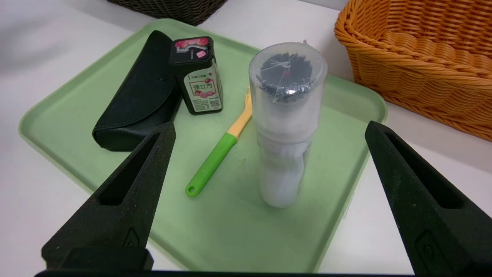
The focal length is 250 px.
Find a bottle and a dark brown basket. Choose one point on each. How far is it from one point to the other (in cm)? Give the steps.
Bottle: at (289, 66), depth ~ 11.7 cm
Dark brown basket: at (190, 12), depth ~ 38.4 cm
Offset across the image ~ 19.7 cm
Depth offset = 38.4 - 11.7 = 26.7 cm
Total distance = sqrt(offset across the image**2 + depth offset**2) = sqrt(19.7**2 + 26.7**2) = 33.2 cm
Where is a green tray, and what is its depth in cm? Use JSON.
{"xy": [219, 232], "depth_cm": 22.6}
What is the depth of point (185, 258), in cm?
21.6
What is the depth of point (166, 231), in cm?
23.0
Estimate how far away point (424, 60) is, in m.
0.210
